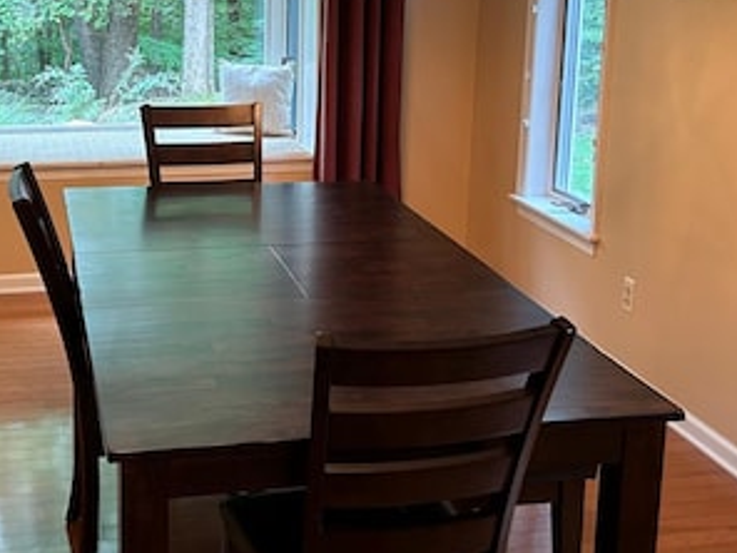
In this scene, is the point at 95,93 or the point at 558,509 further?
the point at 95,93

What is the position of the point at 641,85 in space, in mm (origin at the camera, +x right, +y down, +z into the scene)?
(913, -646, 3967)

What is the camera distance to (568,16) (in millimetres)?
4641

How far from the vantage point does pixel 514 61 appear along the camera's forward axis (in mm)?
4872

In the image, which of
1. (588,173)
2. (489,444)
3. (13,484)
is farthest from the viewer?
(588,173)

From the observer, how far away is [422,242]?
313cm

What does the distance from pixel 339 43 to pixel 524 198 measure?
101 centimetres

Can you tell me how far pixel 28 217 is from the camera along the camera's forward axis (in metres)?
2.47

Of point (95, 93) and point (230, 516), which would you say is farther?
point (95, 93)

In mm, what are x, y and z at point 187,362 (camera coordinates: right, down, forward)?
(-349, 165, 2238)

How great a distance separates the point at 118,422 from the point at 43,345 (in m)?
2.56

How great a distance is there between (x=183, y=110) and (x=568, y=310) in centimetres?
173

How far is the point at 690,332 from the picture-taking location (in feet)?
12.6

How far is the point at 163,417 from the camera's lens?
6.55 ft

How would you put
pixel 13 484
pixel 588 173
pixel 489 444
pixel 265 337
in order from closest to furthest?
pixel 489 444 < pixel 265 337 < pixel 13 484 < pixel 588 173

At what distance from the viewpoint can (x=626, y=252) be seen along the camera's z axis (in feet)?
13.7

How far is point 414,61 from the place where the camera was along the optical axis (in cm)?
516

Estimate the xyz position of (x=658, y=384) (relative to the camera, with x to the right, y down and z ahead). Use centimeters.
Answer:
(96, 35, 407)

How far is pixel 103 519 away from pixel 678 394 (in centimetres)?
191

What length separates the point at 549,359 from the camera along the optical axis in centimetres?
192

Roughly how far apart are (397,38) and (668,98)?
149cm

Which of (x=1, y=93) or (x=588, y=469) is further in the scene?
(x=1, y=93)

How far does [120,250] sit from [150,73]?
251 cm
